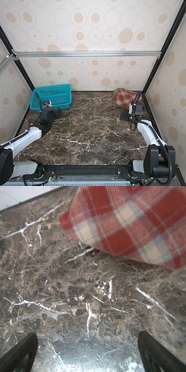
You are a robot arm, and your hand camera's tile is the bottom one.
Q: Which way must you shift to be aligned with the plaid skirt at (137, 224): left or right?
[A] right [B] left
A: A
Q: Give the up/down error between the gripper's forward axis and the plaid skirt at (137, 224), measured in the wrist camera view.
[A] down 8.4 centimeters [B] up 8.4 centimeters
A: B
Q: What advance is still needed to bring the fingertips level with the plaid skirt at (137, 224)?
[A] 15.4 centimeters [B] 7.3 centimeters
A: A
